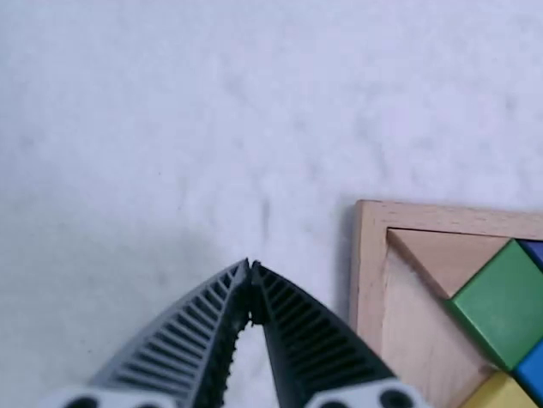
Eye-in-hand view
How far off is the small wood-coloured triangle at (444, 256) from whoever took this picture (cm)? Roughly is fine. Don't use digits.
Fourteen centimetres

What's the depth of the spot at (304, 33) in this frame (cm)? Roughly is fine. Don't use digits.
Fifteen centimetres

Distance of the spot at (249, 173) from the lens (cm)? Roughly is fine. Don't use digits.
Fifteen centimetres

